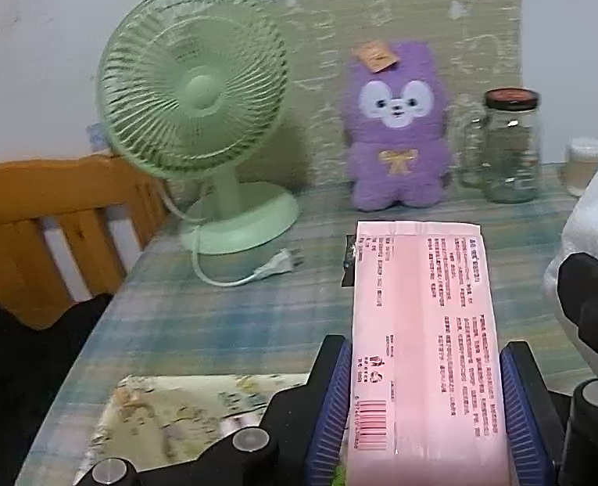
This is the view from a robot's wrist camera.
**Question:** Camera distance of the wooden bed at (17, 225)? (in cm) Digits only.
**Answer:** 81.5

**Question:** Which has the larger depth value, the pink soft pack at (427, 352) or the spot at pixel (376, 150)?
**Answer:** spot at pixel (376, 150)

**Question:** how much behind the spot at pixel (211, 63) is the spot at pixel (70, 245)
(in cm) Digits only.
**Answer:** 35.9

